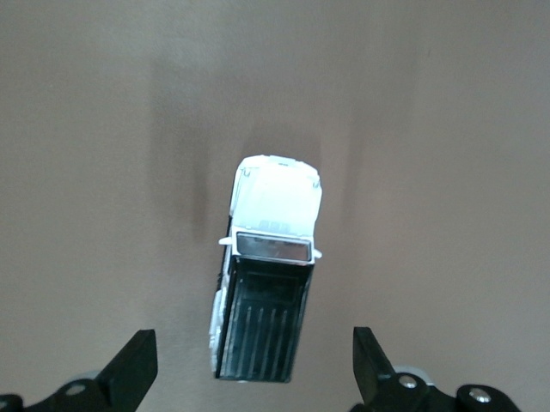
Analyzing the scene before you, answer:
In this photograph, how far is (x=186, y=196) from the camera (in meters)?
0.207

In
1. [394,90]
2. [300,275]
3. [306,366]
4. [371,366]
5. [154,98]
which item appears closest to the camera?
[371,366]

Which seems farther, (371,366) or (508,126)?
(508,126)

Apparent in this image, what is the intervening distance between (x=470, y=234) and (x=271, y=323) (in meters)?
0.168

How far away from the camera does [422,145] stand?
226 mm

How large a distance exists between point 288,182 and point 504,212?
6.88 inches

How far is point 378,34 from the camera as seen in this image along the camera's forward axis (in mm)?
201

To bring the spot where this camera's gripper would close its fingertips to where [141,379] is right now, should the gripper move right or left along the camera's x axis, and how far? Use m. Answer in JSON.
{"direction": "left", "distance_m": 0.045}

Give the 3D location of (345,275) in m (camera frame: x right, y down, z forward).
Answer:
(0.048, 0.046, 0.236)

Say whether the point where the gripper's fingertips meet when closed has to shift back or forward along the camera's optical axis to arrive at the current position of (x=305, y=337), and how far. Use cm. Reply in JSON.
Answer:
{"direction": "forward", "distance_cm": 7.5}

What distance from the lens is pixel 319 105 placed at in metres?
0.209

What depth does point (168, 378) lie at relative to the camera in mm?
227

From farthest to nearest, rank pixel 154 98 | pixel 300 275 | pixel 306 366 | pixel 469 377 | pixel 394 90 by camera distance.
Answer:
pixel 469 377 → pixel 306 366 → pixel 394 90 → pixel 154 98 → pixel 300 275

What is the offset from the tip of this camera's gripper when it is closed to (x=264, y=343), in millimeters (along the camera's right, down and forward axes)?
(3, 7, 7)

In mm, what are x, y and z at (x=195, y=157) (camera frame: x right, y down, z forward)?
(-50, -32, 203)

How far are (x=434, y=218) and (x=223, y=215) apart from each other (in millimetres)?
150

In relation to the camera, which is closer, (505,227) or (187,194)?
(187,194)

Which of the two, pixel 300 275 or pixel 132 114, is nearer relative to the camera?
pixel 300 275

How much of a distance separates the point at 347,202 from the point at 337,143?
4.0cm

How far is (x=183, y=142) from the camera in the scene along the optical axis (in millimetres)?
200

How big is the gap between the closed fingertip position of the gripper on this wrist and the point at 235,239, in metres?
0.049

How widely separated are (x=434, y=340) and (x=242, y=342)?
170mm

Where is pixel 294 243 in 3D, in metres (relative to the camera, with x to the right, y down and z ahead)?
(0.009, 0.018, 0.176)

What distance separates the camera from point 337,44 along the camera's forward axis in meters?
0.199

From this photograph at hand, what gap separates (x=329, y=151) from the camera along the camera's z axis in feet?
0.708

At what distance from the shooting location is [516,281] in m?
0.254

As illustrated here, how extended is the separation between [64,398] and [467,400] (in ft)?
0.388
